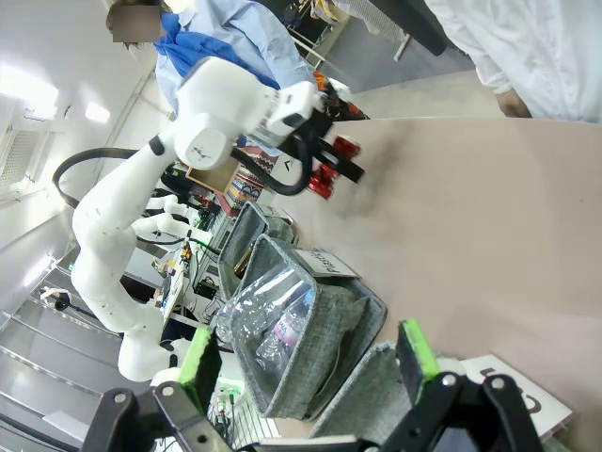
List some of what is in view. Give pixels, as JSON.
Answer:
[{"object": "red can", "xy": [324, 178]}]

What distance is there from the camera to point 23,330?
8.022 ft

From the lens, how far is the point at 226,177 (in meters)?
2.71

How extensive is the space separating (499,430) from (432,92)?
2272 millimetres

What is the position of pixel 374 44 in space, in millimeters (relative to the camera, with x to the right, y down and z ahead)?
(780, -2005, 3194)

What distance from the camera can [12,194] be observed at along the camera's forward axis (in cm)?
233.4

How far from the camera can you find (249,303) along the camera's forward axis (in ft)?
2.21

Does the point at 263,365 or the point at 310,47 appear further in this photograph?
the point at 310,47

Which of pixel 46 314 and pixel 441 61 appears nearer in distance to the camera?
pixel 441 61

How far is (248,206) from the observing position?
1001 millimetres

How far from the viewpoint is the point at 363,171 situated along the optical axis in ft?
1.95

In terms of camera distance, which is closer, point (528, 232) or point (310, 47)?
point (528, 232)

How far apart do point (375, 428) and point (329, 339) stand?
12.7 cm

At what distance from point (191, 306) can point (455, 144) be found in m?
2.62

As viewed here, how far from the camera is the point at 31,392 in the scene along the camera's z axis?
6.206 ft

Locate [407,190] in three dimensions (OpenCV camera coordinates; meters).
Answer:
(0.166, -0.066, 0.514)

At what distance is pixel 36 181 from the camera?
2.75m

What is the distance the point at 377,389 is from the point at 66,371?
3.23m
